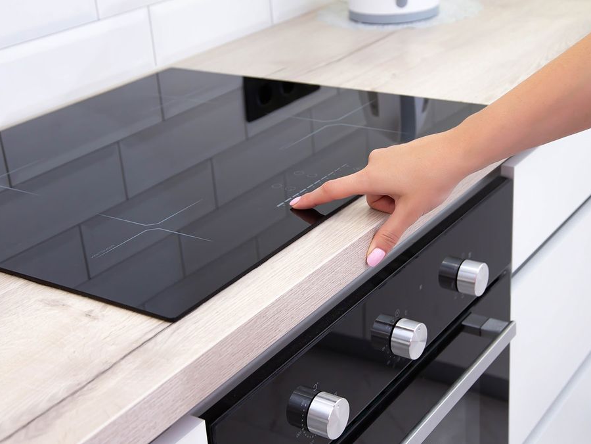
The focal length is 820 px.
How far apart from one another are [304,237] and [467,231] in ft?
0.86

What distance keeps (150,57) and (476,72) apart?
543mm

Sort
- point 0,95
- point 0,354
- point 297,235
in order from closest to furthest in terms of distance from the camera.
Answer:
point 0,354
point 297,235
point 0,95

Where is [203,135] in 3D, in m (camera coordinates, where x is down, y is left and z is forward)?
(-0.11, 0.12, 1.07)

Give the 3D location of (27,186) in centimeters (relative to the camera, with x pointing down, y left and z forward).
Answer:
(-4, 31, 96)

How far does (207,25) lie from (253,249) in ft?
2.72

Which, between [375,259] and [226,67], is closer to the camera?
[375,259]

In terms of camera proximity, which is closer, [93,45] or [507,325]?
[507,325]

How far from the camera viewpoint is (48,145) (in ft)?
3.58

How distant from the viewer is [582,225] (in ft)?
4.12

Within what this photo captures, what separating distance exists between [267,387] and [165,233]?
0.20 meters

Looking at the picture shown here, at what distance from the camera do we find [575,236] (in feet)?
4.07

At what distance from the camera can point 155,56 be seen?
1386 millimetres

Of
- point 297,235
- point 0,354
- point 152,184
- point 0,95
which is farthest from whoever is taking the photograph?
point 0,95

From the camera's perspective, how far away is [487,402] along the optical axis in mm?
1060

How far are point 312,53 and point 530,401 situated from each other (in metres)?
0.66

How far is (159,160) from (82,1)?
0.38m

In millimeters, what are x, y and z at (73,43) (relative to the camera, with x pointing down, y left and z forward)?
(-269, 333, 1238)

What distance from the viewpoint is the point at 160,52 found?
139cm

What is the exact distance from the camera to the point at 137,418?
55 centimetres

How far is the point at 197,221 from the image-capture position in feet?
2.65

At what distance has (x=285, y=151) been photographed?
98 centimetres

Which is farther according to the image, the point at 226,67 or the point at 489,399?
the point at 226,67
